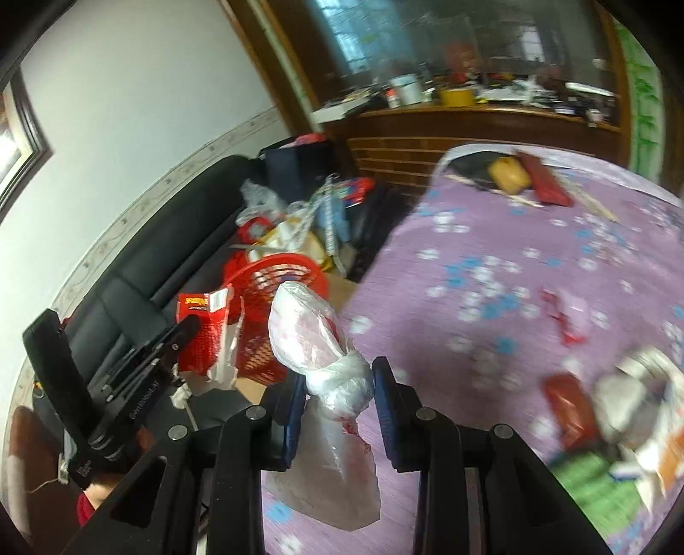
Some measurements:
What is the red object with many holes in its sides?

A plastic basket

What's the distance from my viewpoint to the spot at (457, 167)? Use a full sentence.

The picture puts the spot at (457, 167) at a depth of 44.1 centimetres.

depth from camera for the spot at (153, 324)
Use a full sentence.

By my estimate, the spot at (153, 324) is 90.8 centimetres from the camera.

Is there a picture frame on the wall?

Yes, partly in view

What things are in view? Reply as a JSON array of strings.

["black gripper jaws", "knotted translucent plastic bag", "second hand-held gripper", "red and white wrapper", "red basket", "black sofa", "purple floral cloth", "assorted packets and bags", "picture frame", "cluttered wooden ledge"]

am i right that the spot at (276, 237) is further from camera than the plastic bag at (316, 342)
Reply YES or NO.

YES

